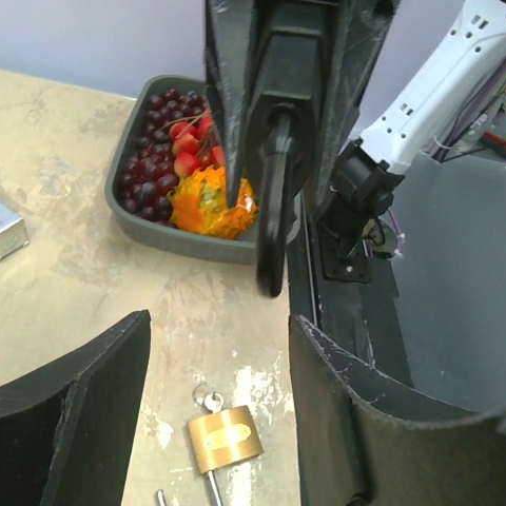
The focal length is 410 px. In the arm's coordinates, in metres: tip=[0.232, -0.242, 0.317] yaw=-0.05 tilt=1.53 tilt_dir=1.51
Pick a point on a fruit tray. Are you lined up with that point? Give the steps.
Fruit tray: at (148, 227)
Where the gripper would land if lowered straight down: (168, 487)
Gap right in the image ≈ -0.054 m
Gap up in the image ≈ 0.260 m
Image right, in the arm's axes = (cos(yaw), sin(yaw)) = (cos(-0.05), sin(-0.05)) = (0.999, -0.050)
Image up, in the arm's axes = (-sin(yaw), cos(yaw)) = (0.050, 0.999)
Move = gap right × image right + gap up × image up = -0.054 × (0.999, -0.050) + 0.260 × (0.050, 0.999) = (-0.041, 0.262) m
Target = tip + move = (0.232, -0.242) + (-0.041, 0.262) = (0.191, 0.020) m
Distance to move = √((-0.041)² + 0.262²) = 0.265 m
Lined up (within 0.02 m)? 0.265 ≥ 0.02, so no
